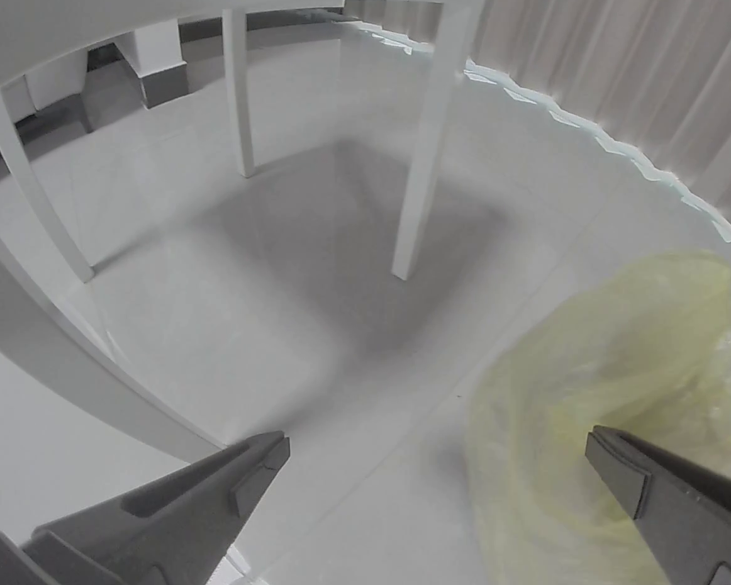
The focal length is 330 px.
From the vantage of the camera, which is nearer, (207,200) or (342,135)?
(207,200)

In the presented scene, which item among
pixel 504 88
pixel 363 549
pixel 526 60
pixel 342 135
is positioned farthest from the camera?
pixel 504 88

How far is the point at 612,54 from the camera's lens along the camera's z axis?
779 mm

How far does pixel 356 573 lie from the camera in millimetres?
259

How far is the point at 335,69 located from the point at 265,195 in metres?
0.774

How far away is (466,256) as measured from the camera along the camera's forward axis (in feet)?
1.691

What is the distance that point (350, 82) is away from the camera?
3.162 feet

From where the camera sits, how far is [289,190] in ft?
1.925

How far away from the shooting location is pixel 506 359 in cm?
40.1

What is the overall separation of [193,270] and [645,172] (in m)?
1.374

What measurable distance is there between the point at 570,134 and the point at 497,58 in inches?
20.66

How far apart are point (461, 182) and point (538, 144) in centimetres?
41.5

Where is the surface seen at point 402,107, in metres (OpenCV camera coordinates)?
(0.093, -0.542, 0.867)

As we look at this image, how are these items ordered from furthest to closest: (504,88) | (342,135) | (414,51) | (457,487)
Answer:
(414,51)
(504,88)
(342,135)
(457,487)

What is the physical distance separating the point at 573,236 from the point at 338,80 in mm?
878

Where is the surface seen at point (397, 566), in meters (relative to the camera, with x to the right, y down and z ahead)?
(0.019, 0.267, 0.263)

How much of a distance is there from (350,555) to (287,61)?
138.3 centimetres

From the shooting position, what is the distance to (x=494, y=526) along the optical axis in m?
0.278

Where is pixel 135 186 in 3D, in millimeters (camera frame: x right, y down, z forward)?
(-464, -200, 574)

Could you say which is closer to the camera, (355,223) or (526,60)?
(355,223)

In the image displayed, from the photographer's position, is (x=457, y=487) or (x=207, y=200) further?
(x=207, y=200)

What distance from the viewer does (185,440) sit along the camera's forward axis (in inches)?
8.50

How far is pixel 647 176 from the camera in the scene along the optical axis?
33.05 inches
